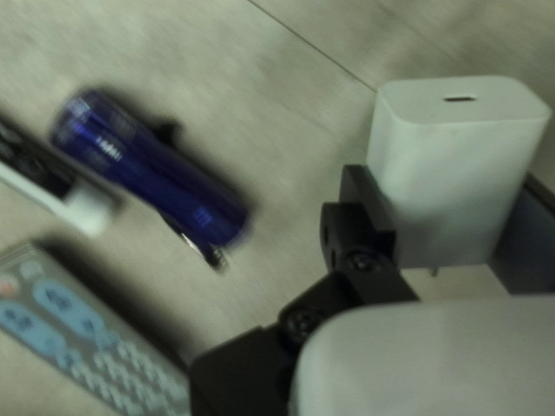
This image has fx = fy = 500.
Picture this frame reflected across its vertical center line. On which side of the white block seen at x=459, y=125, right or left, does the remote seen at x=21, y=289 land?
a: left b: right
b
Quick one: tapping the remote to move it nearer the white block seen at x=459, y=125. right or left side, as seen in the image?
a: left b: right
a
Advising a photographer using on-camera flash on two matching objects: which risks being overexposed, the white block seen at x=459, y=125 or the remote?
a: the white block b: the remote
a
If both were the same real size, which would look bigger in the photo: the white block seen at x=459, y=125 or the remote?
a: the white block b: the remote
a
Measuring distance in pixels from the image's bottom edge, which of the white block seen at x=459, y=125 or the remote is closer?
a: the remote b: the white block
a
